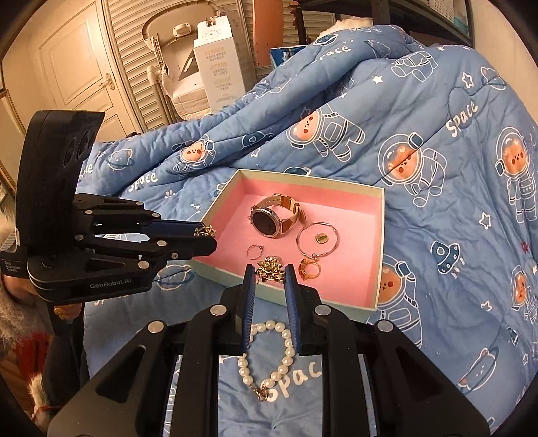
Could you estimate the x, y, z coordinates of the watch relative to the camera? I'd like them in mm, and the axes are x forward, y left, z up.

[244, 0, -8]

I need the 3D location of the gold charm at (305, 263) in the camera's coordinate frame (x forward, y left, z up). What is it in mm?

[225, -41, -52]

